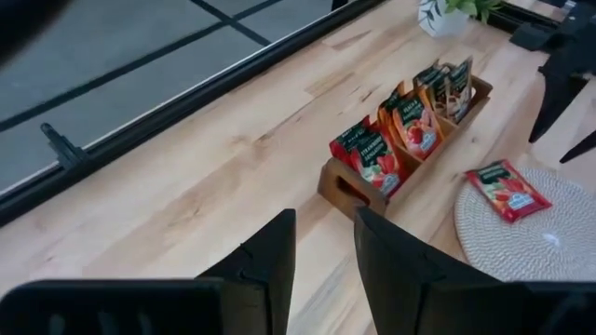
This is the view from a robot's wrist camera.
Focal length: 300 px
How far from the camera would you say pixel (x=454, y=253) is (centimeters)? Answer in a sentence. The camera sees pixel (x=454, y=253) at a depth of 30.9 centimeters.
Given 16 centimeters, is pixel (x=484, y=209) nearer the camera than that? No
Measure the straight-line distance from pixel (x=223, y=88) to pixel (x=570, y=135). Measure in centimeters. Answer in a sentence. The straight-line distance between pixel (x=223, y=88) and pixel (x=570, y=135) is 49.3 centimeters.
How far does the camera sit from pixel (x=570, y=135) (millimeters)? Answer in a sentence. Pixel (x=570, y=135) sits 421 millimeters from the camera.
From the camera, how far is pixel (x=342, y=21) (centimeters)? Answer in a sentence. Pixel (x=342, y=21) sits 55.5 centimeters from the camera.
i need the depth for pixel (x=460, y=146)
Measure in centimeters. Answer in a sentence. The camera sees pixel (x=460, y=146) at a depth of 39.7 centimeters.
